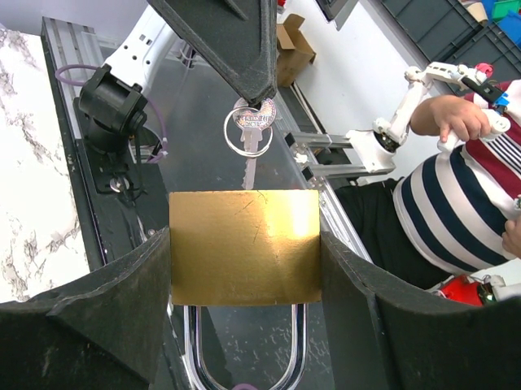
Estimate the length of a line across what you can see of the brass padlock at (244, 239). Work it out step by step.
Actual size: about 4.8 cm
Opposite edges: (244, 190), (246, 305)
Apparent size = sqrt((246 - 244)^2 + (305 - 190)^2) = 115 px
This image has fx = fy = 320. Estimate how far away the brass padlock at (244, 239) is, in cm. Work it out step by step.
Distance from the camera = focal length * actual size / apparent size = 320 * 4.8 / 115 = 13.4 cm
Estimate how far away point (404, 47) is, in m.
2.163
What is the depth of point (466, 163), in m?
0.791
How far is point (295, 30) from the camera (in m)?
2.698
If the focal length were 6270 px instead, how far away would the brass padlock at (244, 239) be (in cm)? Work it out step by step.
Distance from the camera = focal length * actual size / apparent size = 6270 * 4.8 / 115 = 261.7 cm
